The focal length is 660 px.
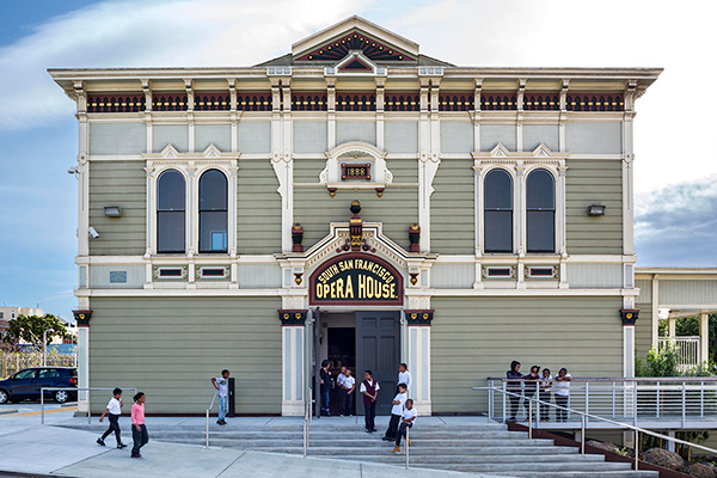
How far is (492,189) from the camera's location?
17.8m

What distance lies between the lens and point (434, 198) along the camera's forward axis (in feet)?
57.8

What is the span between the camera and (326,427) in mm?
15273

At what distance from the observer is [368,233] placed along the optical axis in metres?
17.3

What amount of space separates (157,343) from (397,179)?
25.1 ft

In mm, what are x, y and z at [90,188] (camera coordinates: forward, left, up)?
(17719, 7202, 1363)

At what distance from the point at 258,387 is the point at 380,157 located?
6.84 metres

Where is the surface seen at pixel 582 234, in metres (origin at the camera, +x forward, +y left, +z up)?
(17.69, -6.00, 0.11)

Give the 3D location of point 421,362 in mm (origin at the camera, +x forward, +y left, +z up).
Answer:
(17141, -1629, -3212)

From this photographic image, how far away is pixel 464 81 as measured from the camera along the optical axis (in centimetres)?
1764

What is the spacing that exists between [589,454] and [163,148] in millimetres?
12990

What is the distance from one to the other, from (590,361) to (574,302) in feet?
5.21

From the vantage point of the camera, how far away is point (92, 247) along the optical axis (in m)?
17.6

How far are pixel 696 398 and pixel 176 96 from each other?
1579cm

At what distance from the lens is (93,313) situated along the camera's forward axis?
17.5 metres

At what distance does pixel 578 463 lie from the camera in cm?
1409

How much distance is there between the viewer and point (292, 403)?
17.0 meters

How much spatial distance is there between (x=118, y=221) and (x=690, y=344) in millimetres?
17916
